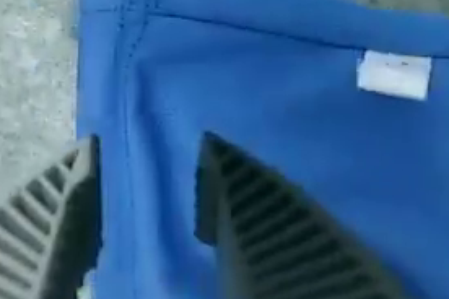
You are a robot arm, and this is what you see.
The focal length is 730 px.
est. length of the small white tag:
0.6 inches
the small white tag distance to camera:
6.1 inches
